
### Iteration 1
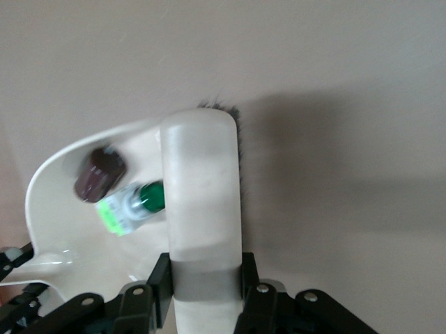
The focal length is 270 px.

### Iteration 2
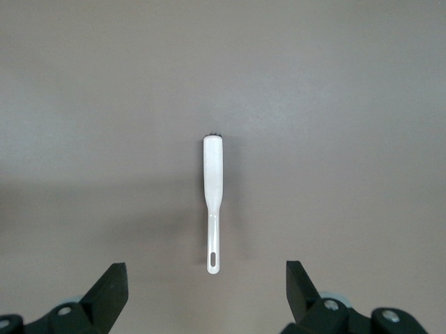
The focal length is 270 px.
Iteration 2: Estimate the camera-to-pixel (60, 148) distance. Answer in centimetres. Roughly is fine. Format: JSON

{"value_cm": 59}

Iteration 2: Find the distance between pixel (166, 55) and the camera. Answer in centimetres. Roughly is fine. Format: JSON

{"value_cm": 57}

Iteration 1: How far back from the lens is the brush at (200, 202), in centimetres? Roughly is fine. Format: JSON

{"value_cm": 14}

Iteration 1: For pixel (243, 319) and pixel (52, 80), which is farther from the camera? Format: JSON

{"value": "pixel (52, 80)"}

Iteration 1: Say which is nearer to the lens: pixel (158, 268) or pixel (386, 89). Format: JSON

{"value": "pixel (158, 268)"}

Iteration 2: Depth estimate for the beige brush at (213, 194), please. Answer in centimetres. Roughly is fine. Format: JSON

{"value_cm": 56}

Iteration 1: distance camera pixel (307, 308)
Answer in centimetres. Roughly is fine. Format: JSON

{"value_cm": 10}

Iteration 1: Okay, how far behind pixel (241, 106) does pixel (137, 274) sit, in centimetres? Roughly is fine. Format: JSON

{"value_cm": 9}

